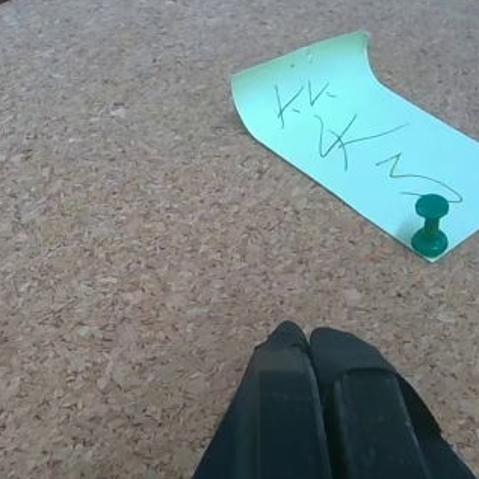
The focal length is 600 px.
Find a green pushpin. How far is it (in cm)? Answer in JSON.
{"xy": [428, 227], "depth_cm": 12.9}
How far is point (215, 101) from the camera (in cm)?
16.8
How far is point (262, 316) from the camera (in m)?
0.116
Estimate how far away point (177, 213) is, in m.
0.134
